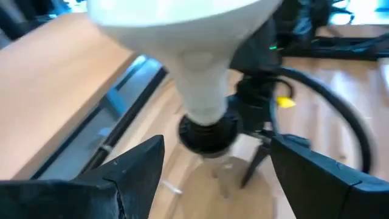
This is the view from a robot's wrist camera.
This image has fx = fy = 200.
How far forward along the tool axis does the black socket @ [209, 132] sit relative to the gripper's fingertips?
Roughly 0.081 m.
